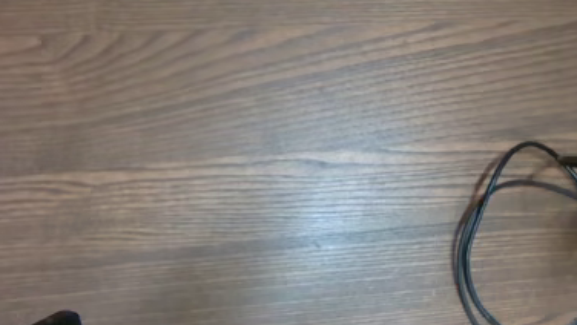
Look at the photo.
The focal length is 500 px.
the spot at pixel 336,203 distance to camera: 17 inches
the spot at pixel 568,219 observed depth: 17 inches
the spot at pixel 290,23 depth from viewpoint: 18 inches
